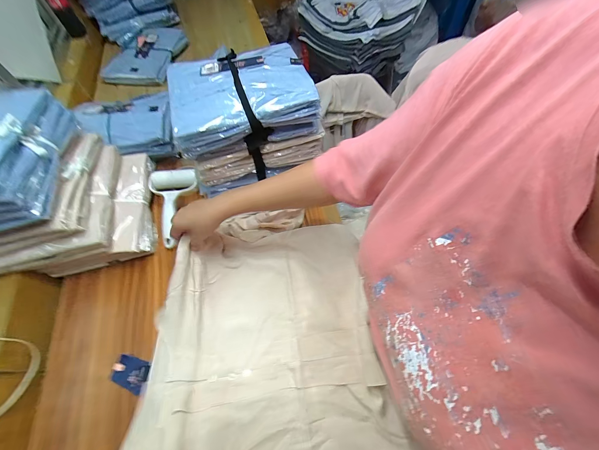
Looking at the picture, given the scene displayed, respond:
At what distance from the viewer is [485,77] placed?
187mm

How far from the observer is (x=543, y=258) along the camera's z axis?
148 millimetres

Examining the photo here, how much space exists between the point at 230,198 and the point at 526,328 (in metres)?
0.376

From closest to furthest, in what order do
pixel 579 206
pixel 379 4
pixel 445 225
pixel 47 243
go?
pixel 579 206 → pixel 445 225 → pixel 47 243 → pixel 379 4

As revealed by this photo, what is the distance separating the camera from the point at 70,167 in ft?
1.655

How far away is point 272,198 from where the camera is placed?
1.404ft

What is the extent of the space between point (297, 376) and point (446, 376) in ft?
1.011

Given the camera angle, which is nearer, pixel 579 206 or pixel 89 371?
pixel 579 206

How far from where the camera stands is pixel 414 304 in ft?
0.794

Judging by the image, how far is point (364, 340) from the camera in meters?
0.433

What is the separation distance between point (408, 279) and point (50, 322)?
26.51 inches

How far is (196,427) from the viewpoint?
40.7 centimetres

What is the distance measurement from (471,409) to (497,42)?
25.4 cm

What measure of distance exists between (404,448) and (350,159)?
0.434m

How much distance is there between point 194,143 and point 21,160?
26.0cm

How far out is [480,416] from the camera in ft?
0.580

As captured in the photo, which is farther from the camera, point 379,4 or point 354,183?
point 379,4

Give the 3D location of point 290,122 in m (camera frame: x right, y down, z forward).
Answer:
(-0.015, -0.182, 0.474)

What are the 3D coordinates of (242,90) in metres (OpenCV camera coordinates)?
(-0.100, -0.234, 0.463)

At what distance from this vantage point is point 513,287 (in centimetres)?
17.2

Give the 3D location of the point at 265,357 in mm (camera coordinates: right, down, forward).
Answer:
(-60, 235, 473)

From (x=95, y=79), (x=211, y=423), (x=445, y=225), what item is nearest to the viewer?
(x=445, y=225)
